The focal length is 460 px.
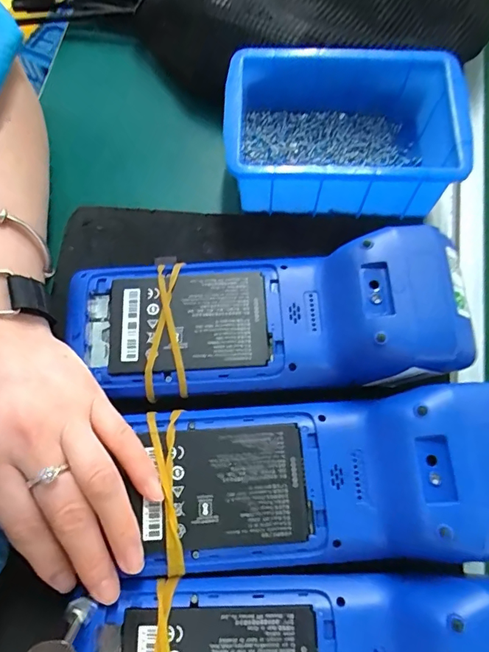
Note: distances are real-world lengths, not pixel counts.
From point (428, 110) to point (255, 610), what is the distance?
32.5 cm

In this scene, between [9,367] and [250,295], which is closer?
[9,367]

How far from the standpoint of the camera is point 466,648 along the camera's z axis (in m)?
0.181

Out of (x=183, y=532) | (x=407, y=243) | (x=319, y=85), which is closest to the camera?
(x=183, y=532)

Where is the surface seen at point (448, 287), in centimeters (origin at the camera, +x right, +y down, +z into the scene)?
(10.7, -2.0, 23.9)

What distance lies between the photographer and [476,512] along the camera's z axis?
19.7 cm

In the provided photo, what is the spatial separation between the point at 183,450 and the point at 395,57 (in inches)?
10.86

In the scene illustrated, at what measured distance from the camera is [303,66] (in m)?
0.302

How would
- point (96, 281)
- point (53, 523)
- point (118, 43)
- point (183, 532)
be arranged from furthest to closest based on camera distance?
1. point (118, 43)
2. point (96, 281)
3. point (183, 532)
4. point (53, 523)

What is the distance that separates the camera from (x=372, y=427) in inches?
9.22

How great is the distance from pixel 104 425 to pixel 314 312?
128 mm

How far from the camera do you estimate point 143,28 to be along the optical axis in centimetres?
36.2

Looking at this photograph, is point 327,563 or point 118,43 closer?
point 327,563

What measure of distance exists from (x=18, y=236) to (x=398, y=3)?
1.050ft

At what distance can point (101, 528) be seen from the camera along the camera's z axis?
0.682ft

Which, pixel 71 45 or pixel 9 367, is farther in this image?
pixel 71 45

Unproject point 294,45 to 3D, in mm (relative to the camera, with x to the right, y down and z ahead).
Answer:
(32, -178, 299)

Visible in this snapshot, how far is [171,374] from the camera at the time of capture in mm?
257

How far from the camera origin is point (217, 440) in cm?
23.9

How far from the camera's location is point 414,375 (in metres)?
0.235

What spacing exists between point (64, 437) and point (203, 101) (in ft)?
0.859

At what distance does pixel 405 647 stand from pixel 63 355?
215mm

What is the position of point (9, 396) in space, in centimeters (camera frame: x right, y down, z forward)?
(-10.6, 3.2, 20.6)
